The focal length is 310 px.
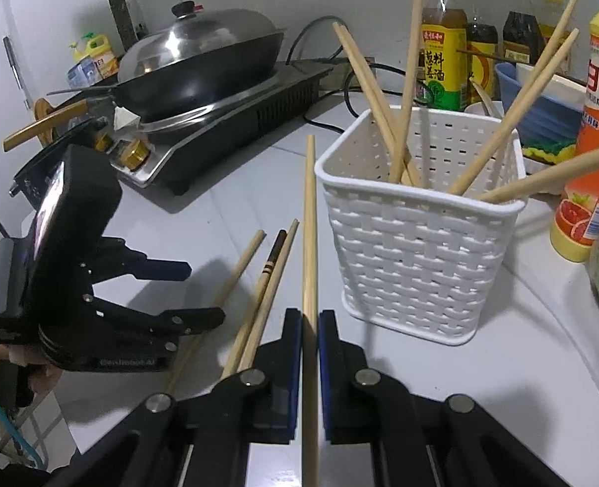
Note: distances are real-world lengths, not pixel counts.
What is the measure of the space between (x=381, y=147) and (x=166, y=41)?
14.94 inches

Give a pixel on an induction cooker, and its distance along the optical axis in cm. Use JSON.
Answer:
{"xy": [257, 113], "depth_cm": 42.6}

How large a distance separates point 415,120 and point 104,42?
1.177 meters

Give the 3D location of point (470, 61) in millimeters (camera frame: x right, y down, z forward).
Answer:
(252, -268, 339)

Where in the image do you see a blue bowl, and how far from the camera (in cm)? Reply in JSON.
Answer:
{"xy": [545, 113], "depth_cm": 19.4}

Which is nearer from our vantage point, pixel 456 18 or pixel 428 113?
pixel 428 113

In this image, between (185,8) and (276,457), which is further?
(185,8)

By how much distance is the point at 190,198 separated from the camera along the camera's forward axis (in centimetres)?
38.7

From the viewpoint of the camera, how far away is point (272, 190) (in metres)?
0.356

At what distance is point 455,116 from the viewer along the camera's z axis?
6.49 inches

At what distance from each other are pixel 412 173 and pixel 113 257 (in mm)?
225

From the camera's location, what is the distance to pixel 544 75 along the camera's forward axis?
0.299 feet

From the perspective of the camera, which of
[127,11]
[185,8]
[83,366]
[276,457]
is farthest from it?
[127,11]

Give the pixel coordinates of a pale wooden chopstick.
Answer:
(309, 222)

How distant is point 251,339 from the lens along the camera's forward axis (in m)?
0.213

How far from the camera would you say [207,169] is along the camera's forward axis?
1.385ft

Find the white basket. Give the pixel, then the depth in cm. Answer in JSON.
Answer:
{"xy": [416, 252], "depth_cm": 14.0}

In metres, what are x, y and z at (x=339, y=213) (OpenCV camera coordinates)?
(0.020, -0.015, 0.148)

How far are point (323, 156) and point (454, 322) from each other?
0.402 ft

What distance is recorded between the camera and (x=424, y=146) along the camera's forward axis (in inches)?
7.54

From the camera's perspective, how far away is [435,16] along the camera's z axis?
295mm
